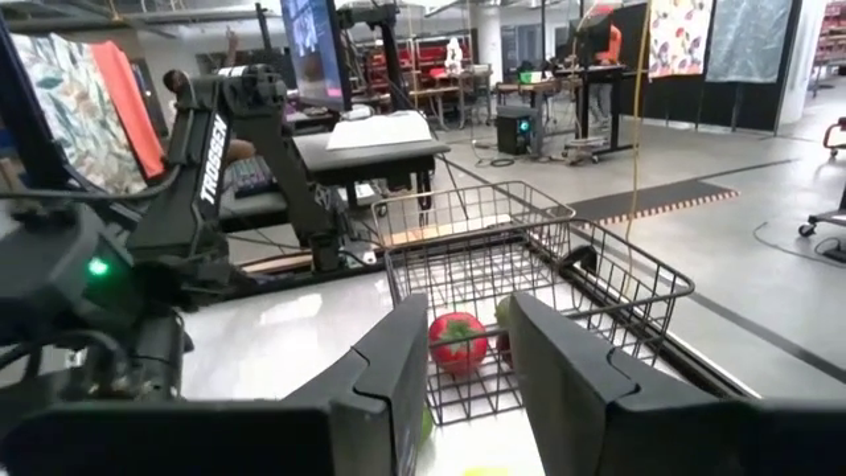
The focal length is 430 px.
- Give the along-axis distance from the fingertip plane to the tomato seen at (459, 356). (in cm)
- ~28.9 cm
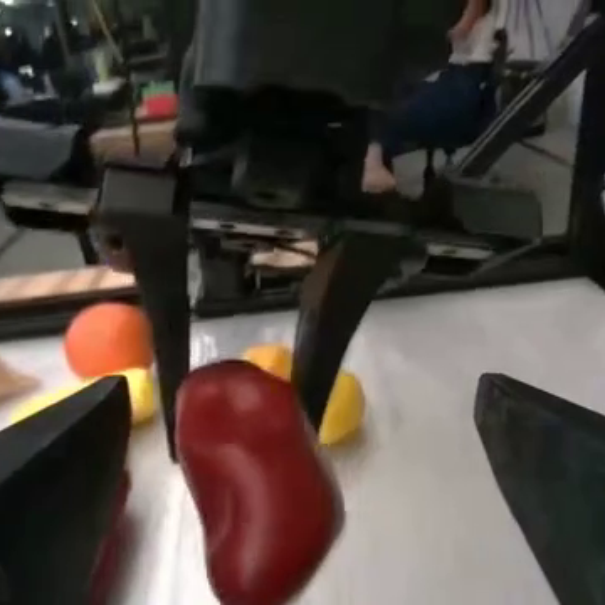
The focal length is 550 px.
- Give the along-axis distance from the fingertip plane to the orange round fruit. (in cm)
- ~31.1 cm
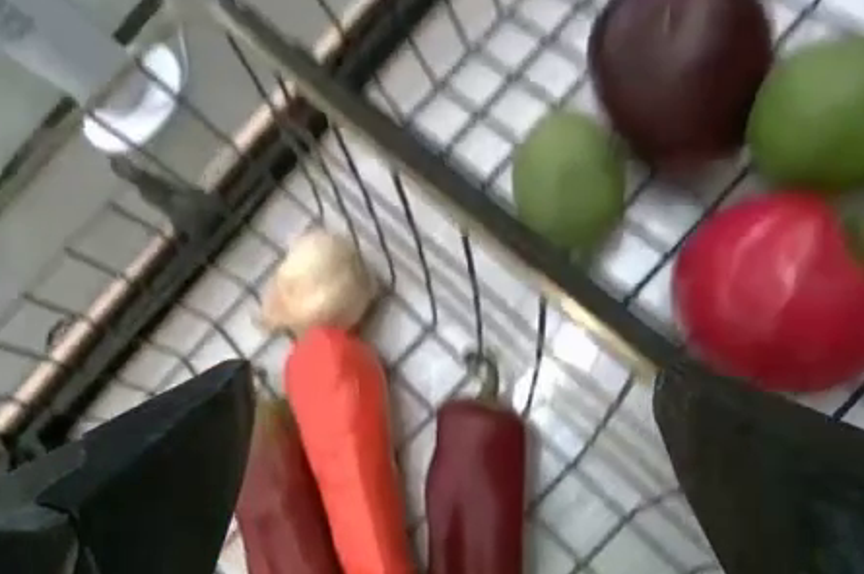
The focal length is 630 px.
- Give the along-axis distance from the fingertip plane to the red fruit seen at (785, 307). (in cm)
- ~7.8 cm
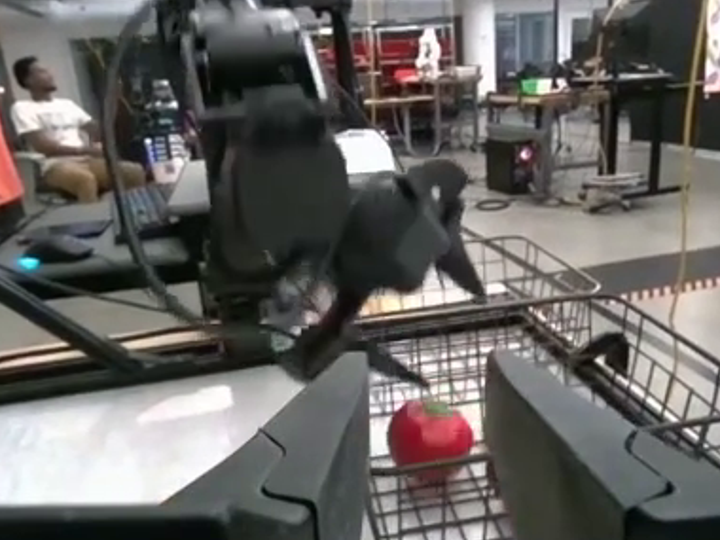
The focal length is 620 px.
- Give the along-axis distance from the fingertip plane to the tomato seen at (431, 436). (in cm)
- ~33.0 cm
